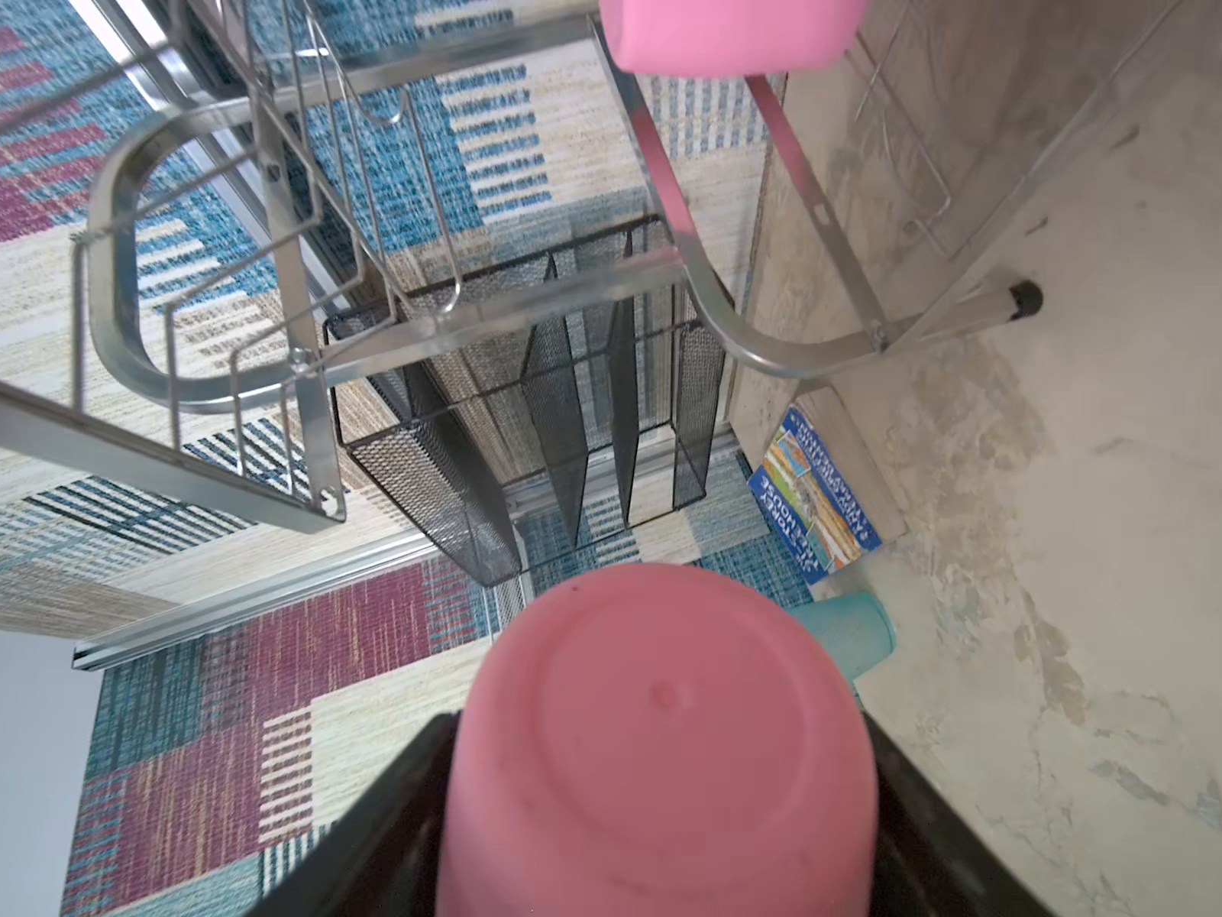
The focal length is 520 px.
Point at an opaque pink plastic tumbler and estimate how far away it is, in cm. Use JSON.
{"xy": [664, 778], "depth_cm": 6.6}
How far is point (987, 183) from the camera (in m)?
0.25
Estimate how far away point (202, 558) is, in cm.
62.7
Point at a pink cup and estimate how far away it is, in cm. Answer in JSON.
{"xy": [715, 40], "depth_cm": 21.8}
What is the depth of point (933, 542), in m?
0.37
